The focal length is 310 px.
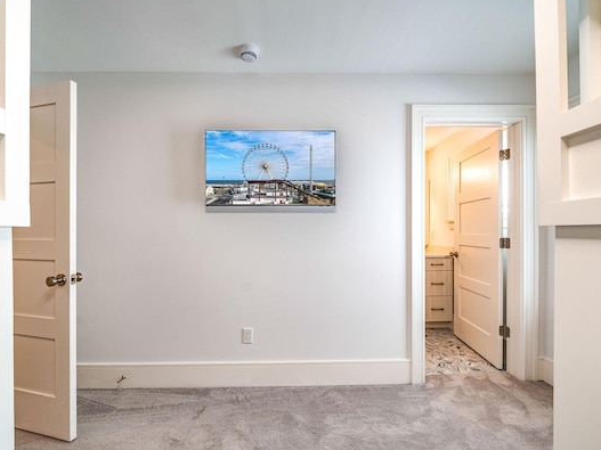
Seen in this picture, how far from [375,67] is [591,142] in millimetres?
2009

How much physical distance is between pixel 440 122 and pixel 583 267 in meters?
2.11

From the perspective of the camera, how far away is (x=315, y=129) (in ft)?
8.03

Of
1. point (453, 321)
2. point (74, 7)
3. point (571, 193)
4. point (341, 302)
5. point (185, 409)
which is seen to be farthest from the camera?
point (453, 321)

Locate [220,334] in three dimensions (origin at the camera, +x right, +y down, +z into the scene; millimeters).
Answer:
(-619, 842, 2379)

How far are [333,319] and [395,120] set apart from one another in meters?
1.62

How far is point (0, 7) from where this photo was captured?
65 cm

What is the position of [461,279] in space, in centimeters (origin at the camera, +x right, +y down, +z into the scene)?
(171, 59, 342)

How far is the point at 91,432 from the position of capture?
1.77 metres

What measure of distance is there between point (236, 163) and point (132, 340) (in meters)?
1.56

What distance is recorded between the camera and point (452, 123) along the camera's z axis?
2.53 m

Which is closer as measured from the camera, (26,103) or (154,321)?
(26,103)

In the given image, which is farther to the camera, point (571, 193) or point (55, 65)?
point (55, 65)

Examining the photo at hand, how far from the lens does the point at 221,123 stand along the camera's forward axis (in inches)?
94.9

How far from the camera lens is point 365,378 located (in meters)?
2.41

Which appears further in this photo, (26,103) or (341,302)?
(341,302)

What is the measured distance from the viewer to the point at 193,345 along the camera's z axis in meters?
2.36

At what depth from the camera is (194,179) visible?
2.39 metres

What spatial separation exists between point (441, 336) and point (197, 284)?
280 cm

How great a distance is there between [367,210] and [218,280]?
1282 mm

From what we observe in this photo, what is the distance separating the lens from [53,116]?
172 centimetres

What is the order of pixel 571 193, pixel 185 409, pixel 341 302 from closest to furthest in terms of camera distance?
pixel 571 193 < pixel 185 409 < pixel 341 302

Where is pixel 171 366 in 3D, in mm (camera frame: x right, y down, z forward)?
(-983, 1074, 2329)
